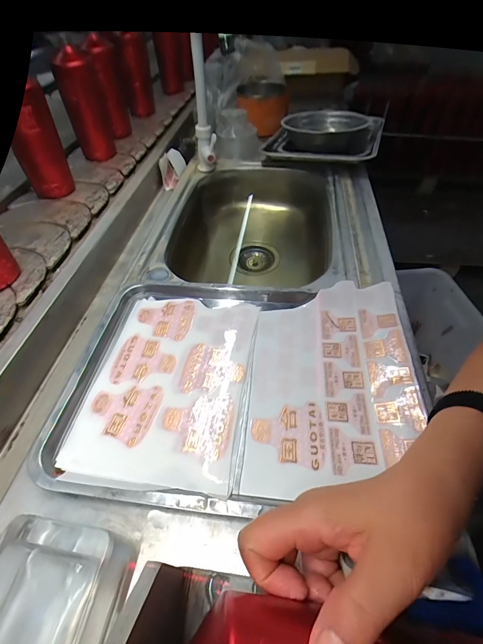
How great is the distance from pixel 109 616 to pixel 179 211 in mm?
615

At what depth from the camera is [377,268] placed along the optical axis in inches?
19.56

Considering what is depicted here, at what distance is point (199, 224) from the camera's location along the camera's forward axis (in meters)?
0.838

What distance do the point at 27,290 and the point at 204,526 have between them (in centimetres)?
38.8

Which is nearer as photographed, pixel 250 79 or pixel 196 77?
pixel 196 77

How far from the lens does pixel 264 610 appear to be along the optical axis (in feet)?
0.531

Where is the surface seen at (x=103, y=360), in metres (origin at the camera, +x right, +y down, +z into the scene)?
(-0.173, 0.048, 0.400)

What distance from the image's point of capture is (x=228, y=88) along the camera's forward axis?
85.3 centimetres

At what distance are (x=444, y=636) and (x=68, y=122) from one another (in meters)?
0.944

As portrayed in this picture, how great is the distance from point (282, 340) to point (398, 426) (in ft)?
0.536

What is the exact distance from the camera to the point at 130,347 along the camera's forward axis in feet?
1.362

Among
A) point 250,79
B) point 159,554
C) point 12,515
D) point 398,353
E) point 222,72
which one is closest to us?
point 159,554

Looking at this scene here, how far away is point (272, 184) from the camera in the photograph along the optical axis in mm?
820

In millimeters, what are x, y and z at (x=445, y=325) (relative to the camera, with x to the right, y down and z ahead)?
(759, 14, 1182)

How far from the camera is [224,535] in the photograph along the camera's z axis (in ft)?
0.916

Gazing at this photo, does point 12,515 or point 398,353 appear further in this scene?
point 398,353

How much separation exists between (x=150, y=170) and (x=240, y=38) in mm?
443

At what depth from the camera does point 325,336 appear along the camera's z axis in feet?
1.370

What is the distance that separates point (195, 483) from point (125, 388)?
5.55 inches

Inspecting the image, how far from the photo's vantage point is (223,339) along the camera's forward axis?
0.418 meters

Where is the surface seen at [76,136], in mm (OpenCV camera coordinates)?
(-375, -421, 724)

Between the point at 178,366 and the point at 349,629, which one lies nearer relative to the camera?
the point at 349,629

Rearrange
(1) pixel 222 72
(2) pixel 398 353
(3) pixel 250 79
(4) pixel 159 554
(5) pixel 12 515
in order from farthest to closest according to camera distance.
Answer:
(3) pixel 250 79
(1) pixel 222 72
(2) pixel 398 353
(5) pixel 12 515
(4) pixel 159 554
